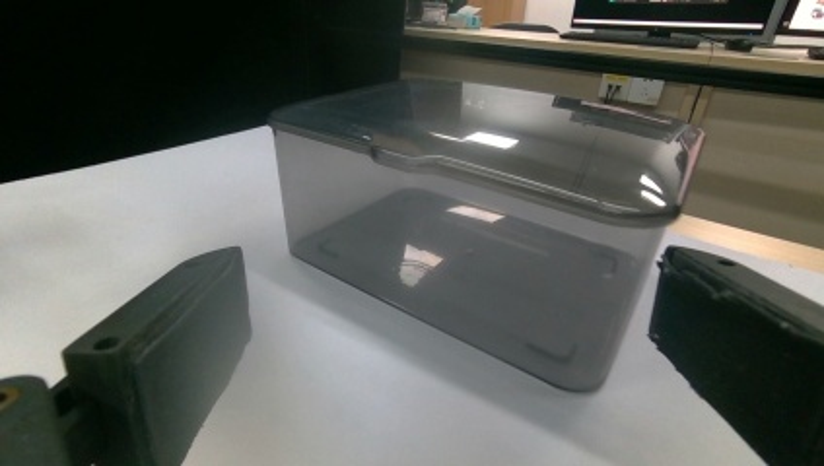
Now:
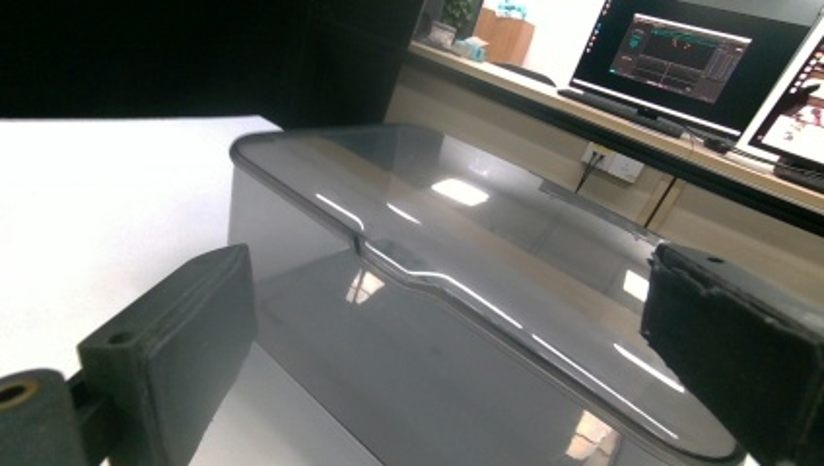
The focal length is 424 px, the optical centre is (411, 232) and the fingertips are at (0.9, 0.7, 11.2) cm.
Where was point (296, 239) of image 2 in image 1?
[343, 182]
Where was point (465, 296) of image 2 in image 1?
[462, 165]
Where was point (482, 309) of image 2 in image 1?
[479, 171]
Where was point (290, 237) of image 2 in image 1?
[337, 181]
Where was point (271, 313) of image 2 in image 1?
[328, 251]
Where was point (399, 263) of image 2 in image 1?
[405, 154]
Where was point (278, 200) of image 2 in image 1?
[312, 145]
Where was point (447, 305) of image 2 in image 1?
[449, 174]
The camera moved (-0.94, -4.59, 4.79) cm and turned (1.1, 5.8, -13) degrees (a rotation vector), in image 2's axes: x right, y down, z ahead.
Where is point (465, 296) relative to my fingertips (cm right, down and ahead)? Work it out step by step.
Same point in image 1: (462, 165)
Lens distortion: small
Corrected for the turn = (462, 165) rotated by (-1.1, -5.8, 13) degrees = (432, 182)
Shift in y = 182 − 296 = -114 px
Pixels from centre = 182 − 232 = -50 px
Depth = (focal length × move down − pixels from centre × move ahead) ÷ shift = (424 × (-4.59) − (-50) × 4.79) ÷ (-114) = (-1946.16 − (-239.5)) ÷ (-114) = -1706.66 ÷ (-114) = 15.0 cm
Right of the camera = (x − centre x) × depth ÷ focal length = (465 − 411) × 15.0 ÷ 424 = 1.9 cm
Down from the camera = (y − centre y) × depth ÷ focal length = (296 − 232) × 15.0 ÷ 424 = 2.3 cm
Offset = (right, down, depth) − fingertips = (1.9, 2.3, 15.0) − (0.9, 0.7, 11.2) = (1.0, 1.6, 3.8) cm
Between the fingers? no
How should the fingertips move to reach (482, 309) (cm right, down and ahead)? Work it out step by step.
Same point in image 1: (479, 171)
Lens distortion: small
Corrected for the turn = (479, 171) rotated by (-1.1, -5.8, 13) degrees = (447, 192)
Shift in y = 192 − 309 = -117 px
Pixels from centre = 192 − 232 = -40 px
Depth = (focal length × move down − pixels from centre × move ahead) ÷ shift = (424 × (-4.59) − (-40) × 4.79) ÷ (-117) = (-1946.16 − (-191.6)) ÷ (-117) = -1754.56 ÷ (-117) = 15.0 cm
Right of the camera = (x − centre x) × depth ÷ focal length = (482 − 411) × 15.0 ÷ 424 = 2.5 cm
Down from the camera = (y − centre y) × depth ÷ focal length = (309 − 232) × 15.0 ÷ 424 = 2.7 cm
Offset = (right, down, depth) − fingertips = (2.5, 2.7, 15.0) − (0.9, 0.7, 11.2) = (1.6, 2.0, 3.8) cm
Between the fingers? no
